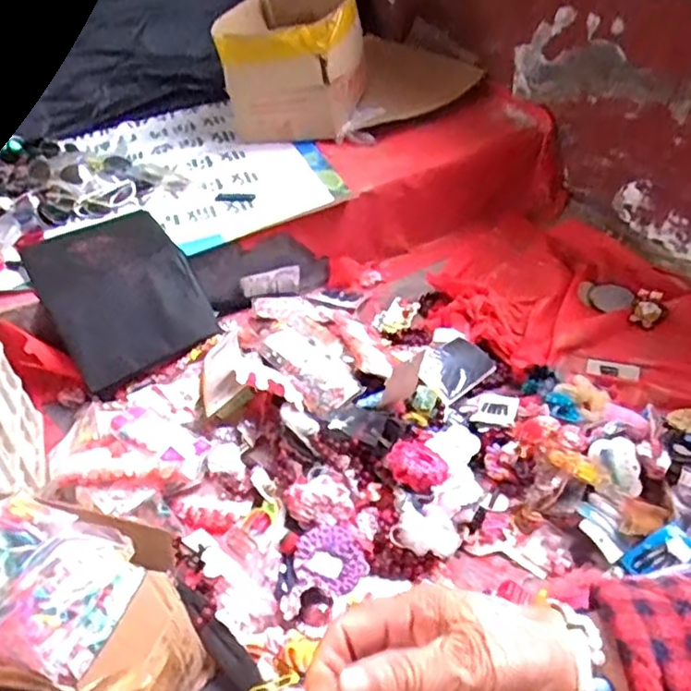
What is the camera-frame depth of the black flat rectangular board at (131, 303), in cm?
131.0
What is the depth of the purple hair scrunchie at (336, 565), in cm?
92.1
